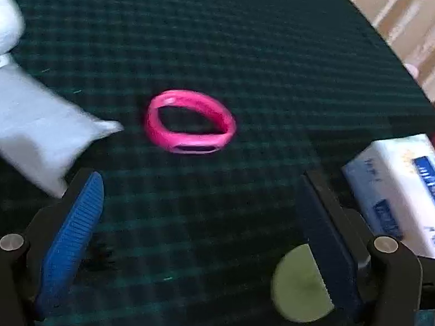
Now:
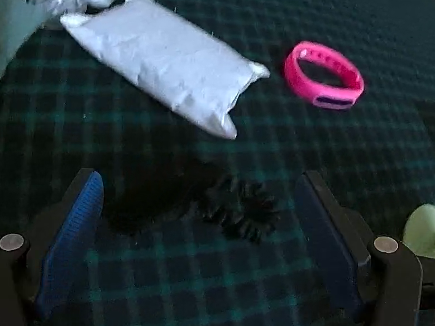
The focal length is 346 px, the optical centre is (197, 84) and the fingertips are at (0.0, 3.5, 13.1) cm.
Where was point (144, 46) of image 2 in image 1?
out of view
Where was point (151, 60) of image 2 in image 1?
out of view
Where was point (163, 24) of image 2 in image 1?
[15, 93]
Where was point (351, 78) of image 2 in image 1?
[219, 121]
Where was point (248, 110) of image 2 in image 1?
[101, 165]
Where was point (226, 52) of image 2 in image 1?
[70, 115]
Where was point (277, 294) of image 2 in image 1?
out of view
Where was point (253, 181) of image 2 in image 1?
[100, 232]
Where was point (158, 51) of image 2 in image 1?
[4, 121]
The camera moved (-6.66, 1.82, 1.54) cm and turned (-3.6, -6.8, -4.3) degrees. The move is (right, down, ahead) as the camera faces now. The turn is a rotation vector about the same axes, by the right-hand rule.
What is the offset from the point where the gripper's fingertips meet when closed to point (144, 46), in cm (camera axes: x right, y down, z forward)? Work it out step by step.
In image 1: out of view, so can't triangulate
Depth ≈ 16.4 cm
Right of the camera = (x - centre x) × depth / focal length = (144 - 197) × 16.4 / 346 = -2.5 cm
Down from the camera = (y - centre y) × depth / focal length = (46 - 84) × 16.4 / 346 = -1.8 cm
Offset = (right, down, depth) - fingertips = (-2.5, -1.8, 16.4) - (0.0, 3.5, 13.1) = (-2.5, -5.3, 3.3) cm
Would the fingertips close on that exact spot? no
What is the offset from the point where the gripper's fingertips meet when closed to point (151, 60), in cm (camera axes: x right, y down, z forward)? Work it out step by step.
In image 1: out of view, so can't triangulate
Depth ≈ 16.1 cm
Right of the camera = (x - centre x) × depth / focal length = (151 - 197) × 16.1 / 346 = -2.1 cm
Down from the camera = (y - centre y) × depth / focal length = (60 - 84) × 16.1 / 346 = -1.1 cm
Offset = (right, down, depth) - fingertips = (-2.1, -1.1, 16.1) - (0.0, 3.5, 13.1) = (-2.1, -4.6, 3.0) cm
Would the fingertips close on that exact spot? no
